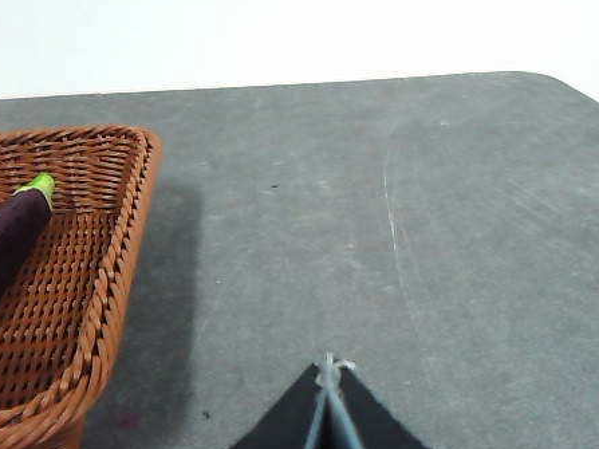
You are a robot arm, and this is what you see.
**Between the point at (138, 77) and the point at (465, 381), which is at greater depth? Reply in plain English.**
It would be the point at (138, 77).

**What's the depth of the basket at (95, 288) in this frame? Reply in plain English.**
27.3 cm or so.

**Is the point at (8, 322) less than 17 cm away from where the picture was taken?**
No.

